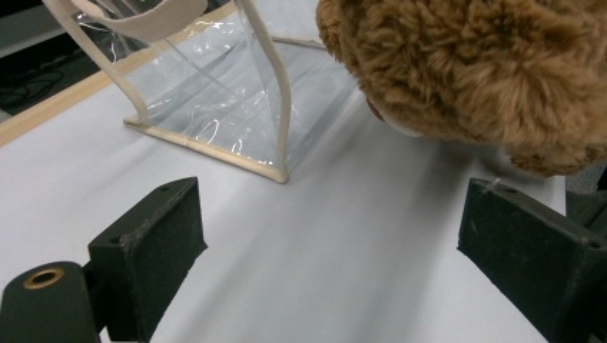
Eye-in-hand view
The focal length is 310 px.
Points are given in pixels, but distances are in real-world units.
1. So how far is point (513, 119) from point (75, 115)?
~42.4 cm
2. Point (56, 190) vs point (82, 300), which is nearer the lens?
Point (82, 300)
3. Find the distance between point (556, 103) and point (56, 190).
~37.4 cm
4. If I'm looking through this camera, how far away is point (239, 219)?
~25.0 cm
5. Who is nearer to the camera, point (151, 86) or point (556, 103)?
Point (556, 103)
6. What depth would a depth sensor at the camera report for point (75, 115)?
~35.8 cm
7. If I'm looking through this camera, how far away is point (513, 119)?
~15.4 cm
